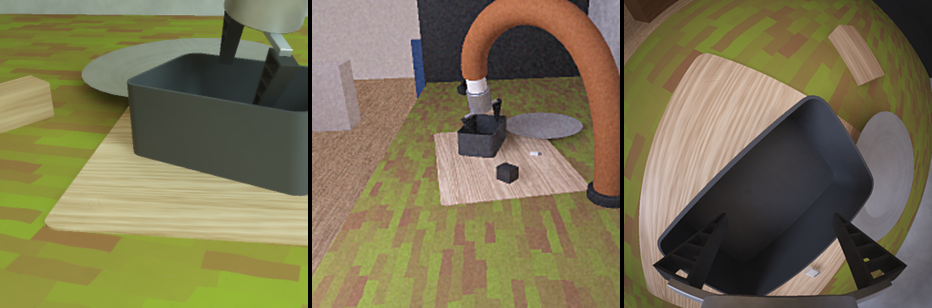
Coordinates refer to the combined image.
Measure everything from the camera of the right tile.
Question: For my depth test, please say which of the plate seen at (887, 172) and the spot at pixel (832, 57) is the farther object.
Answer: the plate seen at (887, 172)

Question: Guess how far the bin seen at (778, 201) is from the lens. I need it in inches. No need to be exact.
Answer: 6 inches

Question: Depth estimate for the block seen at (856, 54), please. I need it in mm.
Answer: 156 millimetres

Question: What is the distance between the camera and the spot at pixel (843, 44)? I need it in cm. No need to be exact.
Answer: 16 centimetres

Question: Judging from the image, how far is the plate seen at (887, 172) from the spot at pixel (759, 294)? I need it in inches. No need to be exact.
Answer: 11 inches

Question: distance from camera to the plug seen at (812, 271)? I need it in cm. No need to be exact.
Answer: 17 centimetres

